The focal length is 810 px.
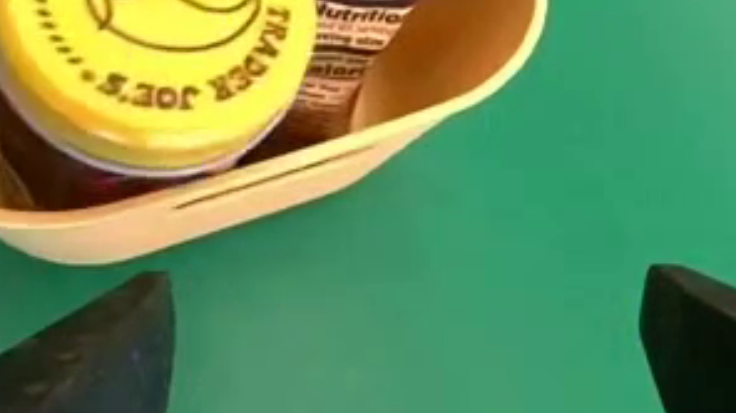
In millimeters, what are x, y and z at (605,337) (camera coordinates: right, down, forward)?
(71, 39, 248)

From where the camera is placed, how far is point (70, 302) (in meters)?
0.21

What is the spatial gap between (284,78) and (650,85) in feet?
0.64

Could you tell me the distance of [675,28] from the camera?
297mm

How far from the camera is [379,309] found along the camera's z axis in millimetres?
232

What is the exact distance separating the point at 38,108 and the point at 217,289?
4.41 inches

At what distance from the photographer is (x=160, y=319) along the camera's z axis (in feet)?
0.32

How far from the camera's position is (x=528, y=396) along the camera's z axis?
235 millimetres

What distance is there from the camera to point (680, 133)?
0.28 meters

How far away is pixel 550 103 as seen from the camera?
27.1 cm

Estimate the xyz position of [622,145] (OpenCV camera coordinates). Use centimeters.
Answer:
(8.5, -2.1, 27.3)

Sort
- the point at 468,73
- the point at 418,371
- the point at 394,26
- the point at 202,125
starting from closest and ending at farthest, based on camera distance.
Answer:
the point at 202,125 → the point at 394,26 → the point at 468,73 → the point at 418,371

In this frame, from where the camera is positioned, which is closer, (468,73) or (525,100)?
(468,73)

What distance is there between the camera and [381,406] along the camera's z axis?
0.732ft

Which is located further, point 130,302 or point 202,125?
point 202,125

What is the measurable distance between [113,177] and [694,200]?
20.8 centimetres

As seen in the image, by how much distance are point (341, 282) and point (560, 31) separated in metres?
0.12

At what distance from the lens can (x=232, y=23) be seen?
0.13 meters

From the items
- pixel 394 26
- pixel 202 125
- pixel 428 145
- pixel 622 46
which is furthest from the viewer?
pixel 622 46

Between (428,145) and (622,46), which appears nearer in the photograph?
(428,145)

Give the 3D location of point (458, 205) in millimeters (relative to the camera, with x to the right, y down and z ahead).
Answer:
(27, -1, 250)

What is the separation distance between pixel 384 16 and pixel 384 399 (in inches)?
4.45
